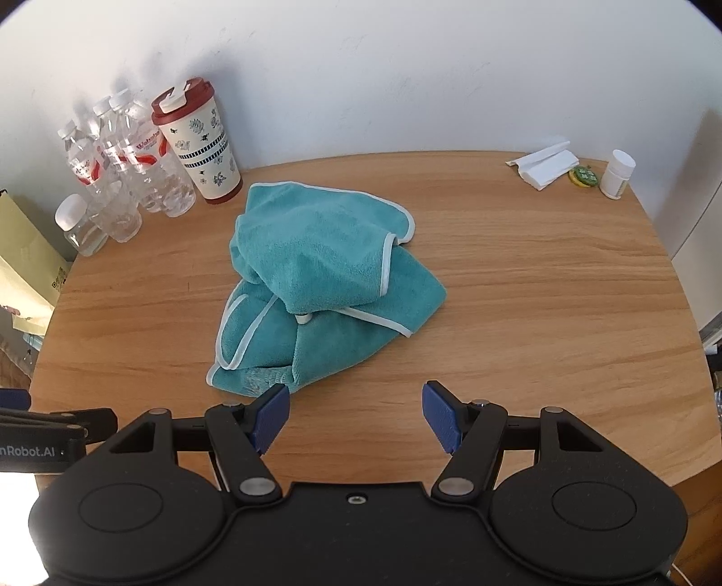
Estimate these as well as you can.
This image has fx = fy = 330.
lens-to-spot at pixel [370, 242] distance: 11 in.
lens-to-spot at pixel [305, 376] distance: 11 in.
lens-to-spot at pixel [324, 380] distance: 12 in.
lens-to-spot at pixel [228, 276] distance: 15 in.
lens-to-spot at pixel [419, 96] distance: 14 in.
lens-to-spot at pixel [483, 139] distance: 16 in.
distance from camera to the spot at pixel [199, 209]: 18 in.
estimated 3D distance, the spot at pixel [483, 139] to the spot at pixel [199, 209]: 17 in.
